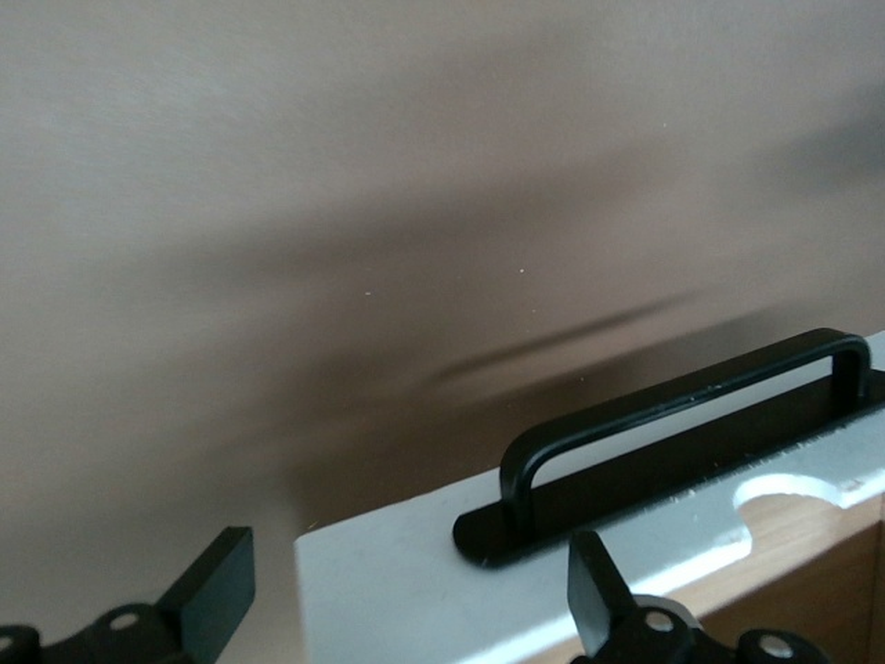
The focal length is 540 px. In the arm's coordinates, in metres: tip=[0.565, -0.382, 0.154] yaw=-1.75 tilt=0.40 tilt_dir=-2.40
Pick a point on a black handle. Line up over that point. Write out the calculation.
Black handle: pixel (551, 439)
Where the gripper would land: (338, 363)
Offset right in the picture ≈ 0.056 m
Offset up in the picture ≈ 0.014 m (measured parallel to the ground, though from here the point appears below the landing spot)
Picture right, in the arm's axes = (cos(yaw), sin(yaw)) = (cos(-1.75), sin(-1.75)) = (-0.178, -0.984)
Picture up, in the arm's axes = (-sin(yaw), cos(yaw)) = (0.984, -0.178)
Move = offset right · picture right + offset up · picture up = 0.056 · (-0.178, -0.984) + 0.014 · (0.984, -0.178) = (0.004, -0.058) m
Target = tip + move = (0.565, -0.382) + (0.004, -0.058) = (0.569, -0.440) m
Length of the move = √(0.004² + (-0.058)²) = 0.058 m
Lined up before the move (within 0.02 m)? 0.058 ≥ 0.02, so no
